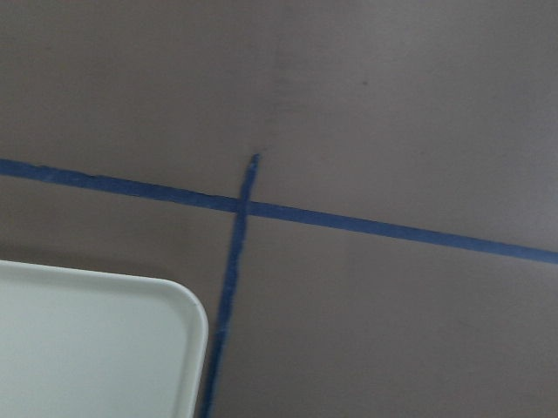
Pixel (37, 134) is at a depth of 25.9 cm.
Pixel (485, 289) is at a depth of 35.1 cm.
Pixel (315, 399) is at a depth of 29.8 cm.
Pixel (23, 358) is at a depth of 24.4 cm.
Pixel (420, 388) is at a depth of 32.5 cm.
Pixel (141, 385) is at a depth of 26.2 cm.
